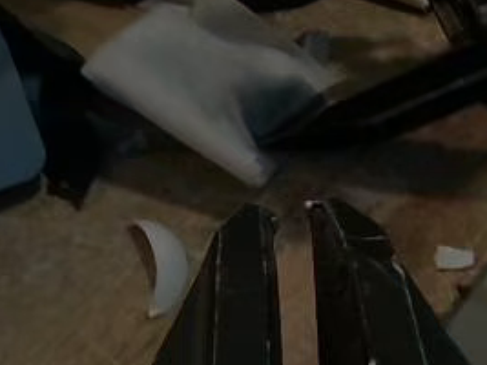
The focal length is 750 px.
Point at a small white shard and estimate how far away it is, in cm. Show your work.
Pixel: (166, 263)
Edges: (145, 269), (190, 259)
Size in the image = sqrt((190 - 145)**2 + (269 - 259)**2) = 46 px
True size ~ 1.5 cm
Distance from the camera = focal length * true size / size in the image = 750 * 1.5 / 46 = 24.5 cm
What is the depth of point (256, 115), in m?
0.253
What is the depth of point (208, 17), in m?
0.260
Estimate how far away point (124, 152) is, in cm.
28.5
